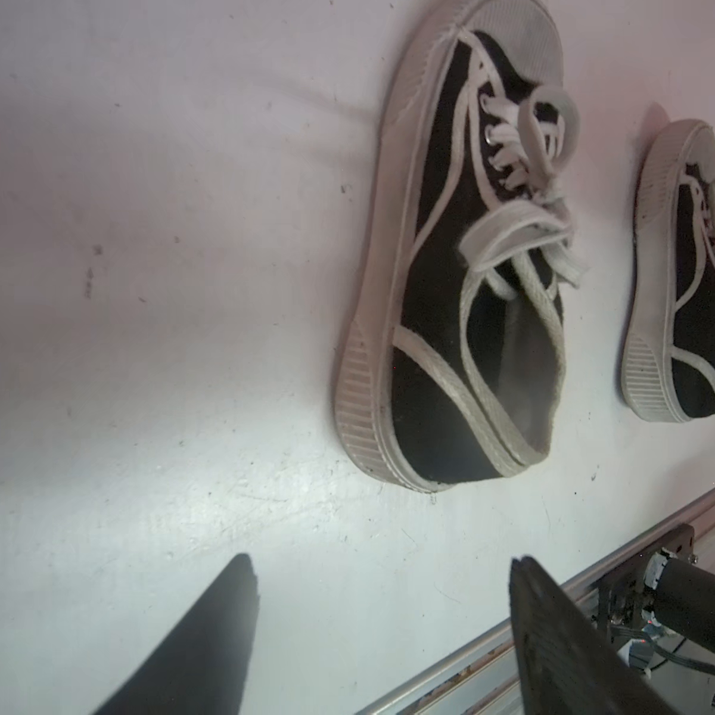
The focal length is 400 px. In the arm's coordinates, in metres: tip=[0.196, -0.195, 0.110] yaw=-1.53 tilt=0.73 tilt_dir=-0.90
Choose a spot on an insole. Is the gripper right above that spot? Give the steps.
Insole: at (526, 372)
Where the gripper would land: (245, 463)
Gap right in the image ≈ 0.098 m
Gap up in the image ≈ 0.037 m
Image right, in the arm's axes = (cos(yaw), sin(yaw)) = (cos(-1.53), sin(-1.53)) = (0.041, -0.999)
Image up, in the arm's axes = (-sin(yaw), cos(yaw)) = (0.999, 0.041)
Move = gap right * image right + gap up * image up = 0.098 * (0.041, -0.999) + 0.037 * (0.999, 0.041) = (0.041, -0.096) m
New position = tip + move = (0.196, -0.195) + (0.041, -0.096) = (0.237, -0.291) m
Distance to move = sqrt(0.041^2 + (-0.096)^2) = 0.104 m
Lined up (within 0.02 m)? 0.104 >= 0.02, so no
